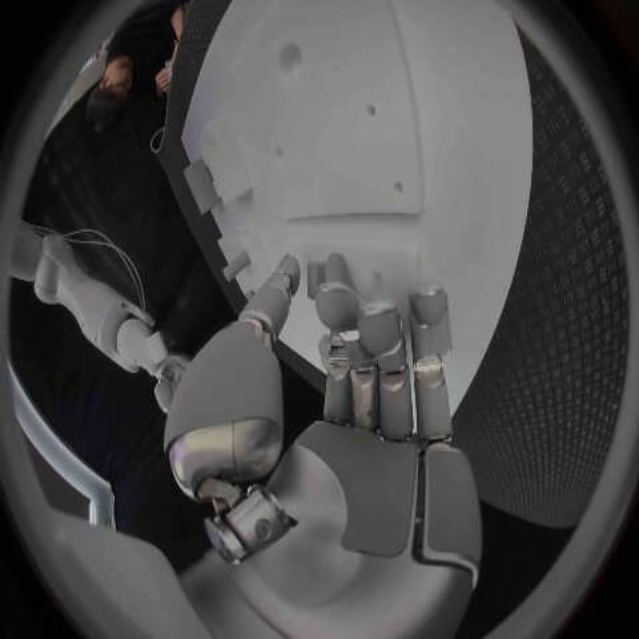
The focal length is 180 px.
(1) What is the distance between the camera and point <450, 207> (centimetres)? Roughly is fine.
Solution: Looks like 7 cm.
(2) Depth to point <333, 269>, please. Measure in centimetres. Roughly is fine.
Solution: The depth is 11 cm.
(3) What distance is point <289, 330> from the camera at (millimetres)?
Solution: It's about 318 mm away.
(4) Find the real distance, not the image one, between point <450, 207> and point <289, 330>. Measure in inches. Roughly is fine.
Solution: Around 11 in, point to point.
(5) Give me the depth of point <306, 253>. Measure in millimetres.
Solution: 150 mm from the camera.
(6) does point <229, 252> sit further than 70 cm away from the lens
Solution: nope
